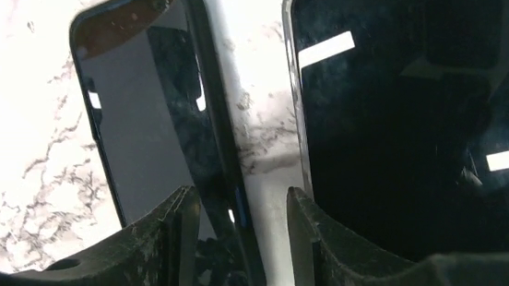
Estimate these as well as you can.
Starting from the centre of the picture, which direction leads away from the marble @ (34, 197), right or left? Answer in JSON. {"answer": "right"}
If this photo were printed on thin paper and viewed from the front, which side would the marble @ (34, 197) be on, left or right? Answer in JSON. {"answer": "left"}
